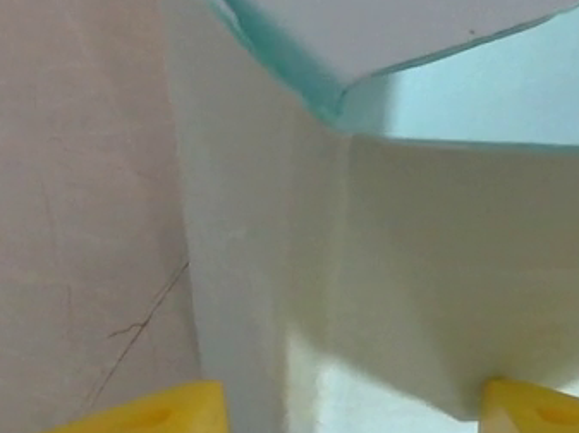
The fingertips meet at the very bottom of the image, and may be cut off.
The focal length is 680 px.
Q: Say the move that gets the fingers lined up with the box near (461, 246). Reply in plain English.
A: 12 millimetres to the right and 31 millimetres up in the end effector's frame.
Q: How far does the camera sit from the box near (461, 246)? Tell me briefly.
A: Close to 74 millimetres.
